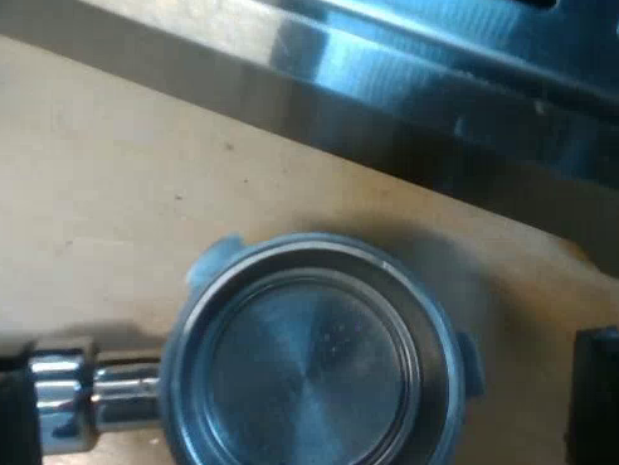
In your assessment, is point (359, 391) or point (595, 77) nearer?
point (595, 77)

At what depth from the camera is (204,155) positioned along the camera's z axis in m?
0.19

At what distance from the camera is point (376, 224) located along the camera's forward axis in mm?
193

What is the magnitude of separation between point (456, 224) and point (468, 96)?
0.188ft

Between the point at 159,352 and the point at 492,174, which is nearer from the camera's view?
the point at 492,174

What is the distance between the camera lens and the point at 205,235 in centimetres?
19.2

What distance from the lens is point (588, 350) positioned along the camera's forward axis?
9.7 cm

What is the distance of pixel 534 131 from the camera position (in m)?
0.14

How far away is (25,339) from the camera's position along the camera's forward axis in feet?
0.62

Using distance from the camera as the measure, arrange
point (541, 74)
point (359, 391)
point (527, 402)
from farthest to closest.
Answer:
point (527, 402), point (359, 391), point (541, 74)

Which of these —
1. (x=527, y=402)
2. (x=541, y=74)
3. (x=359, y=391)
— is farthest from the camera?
(x=527, y=402)

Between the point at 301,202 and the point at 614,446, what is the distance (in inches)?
4.51

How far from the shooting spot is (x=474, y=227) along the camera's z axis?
0.19 metres

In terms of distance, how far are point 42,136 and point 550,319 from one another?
0.443ft

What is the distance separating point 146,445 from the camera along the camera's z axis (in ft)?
0.61

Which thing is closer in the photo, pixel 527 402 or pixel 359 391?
pixel 359 391

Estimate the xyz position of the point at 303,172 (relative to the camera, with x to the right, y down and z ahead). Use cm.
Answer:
(-0.1, -1.5, 19.4)

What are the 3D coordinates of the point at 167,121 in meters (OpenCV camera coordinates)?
(-0.036, -0.028, 0.195)

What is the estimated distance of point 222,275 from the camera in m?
0.15

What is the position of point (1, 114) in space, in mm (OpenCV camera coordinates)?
(-78, -30, 195)

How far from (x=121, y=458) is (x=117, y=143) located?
0.256 feet
